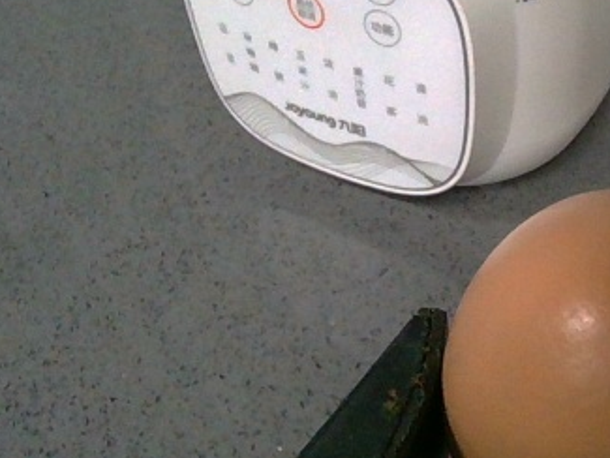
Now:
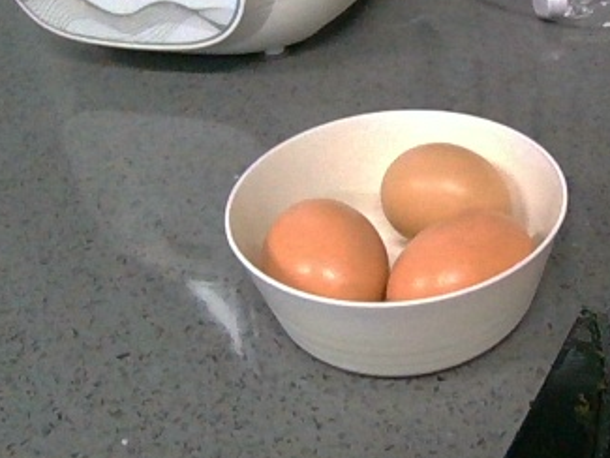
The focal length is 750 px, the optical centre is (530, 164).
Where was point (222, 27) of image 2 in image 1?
[437, 182]
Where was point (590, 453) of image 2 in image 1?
on the gripper
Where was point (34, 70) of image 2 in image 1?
[232, 161]
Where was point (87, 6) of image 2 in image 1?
[290, 124]
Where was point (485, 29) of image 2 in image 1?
out of view
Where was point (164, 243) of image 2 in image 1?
out of view
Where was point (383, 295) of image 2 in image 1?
out of view
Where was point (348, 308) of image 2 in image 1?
out of view
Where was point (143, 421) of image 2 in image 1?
out of view
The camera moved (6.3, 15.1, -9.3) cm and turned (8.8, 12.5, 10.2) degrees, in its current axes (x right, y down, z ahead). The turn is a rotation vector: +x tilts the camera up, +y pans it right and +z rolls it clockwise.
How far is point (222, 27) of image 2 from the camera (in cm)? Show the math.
Match in image 1: (437, 182)
Lens distortion: small
Without the rotation = (437, 182) rotated by (-8.8, -12.5, -10.2) degrees = (277, 335)
Disparity in y = 335 - 27 = 308 px
Pixels from centre = 335 - 164 = 171 px
Depth = (focal length * move down - pixels from centre * move ahead) / disparity = (750 * 15.1 - 171 * (-9.3)) / 308 = (11325 - (-1590.3)) / 308 = 12915.3 / 308 = 41.9 cm
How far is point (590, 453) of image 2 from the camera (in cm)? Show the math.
Match in image 1: it moves with the camera, so can't triangulate
Estimated depth ≈ 7.2 cm
